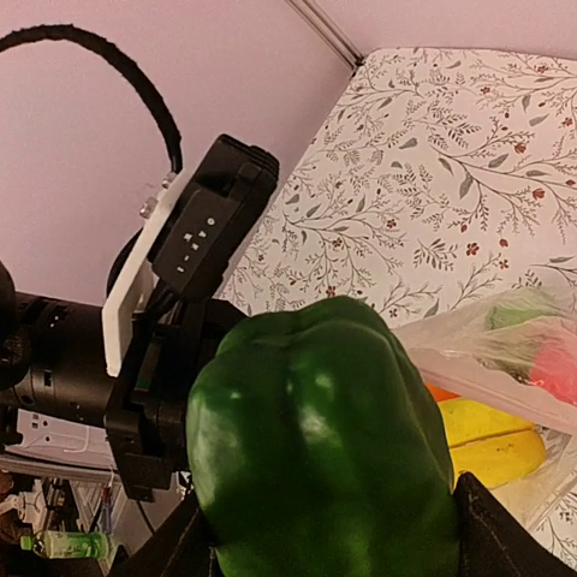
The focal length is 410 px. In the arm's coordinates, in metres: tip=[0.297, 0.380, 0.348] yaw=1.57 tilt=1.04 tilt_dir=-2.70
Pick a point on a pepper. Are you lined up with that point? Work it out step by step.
Pepper: pixel (320, 453)
Going straight down, the gripper lands at: (339, 495)
Gap right in the image ≈ 0.014 m, ignoring height (the point only appears left of the landing spot because of the viewpoint)
Gap up in the image ≈ 0.010 m
Image right, in the arm's axes = (cos(yaw), sin(yaw)) = (cos(1.57), sin(1.57)) = (0.001, 1.000)
Image up, in the arm's axes = (-sin(yaw), cos(yaw)) = (-1.000, 0.001)
Move = gap right * image right + gap up * image up = 0.014 * (0.001, 1.000) + 0.010 * (-1.000, 0.001) = (-0.010, 0.014) m
New position = tip + move = (0.297, 0.380) + (-0.010, 0.014) = (0.287, 0.394) m
Distance to move = sqrt((-0.010)^2 + 0.014^2) = 0.017 m
Lined up (within 0.02 m)? 0.017 < 0.02, so yes
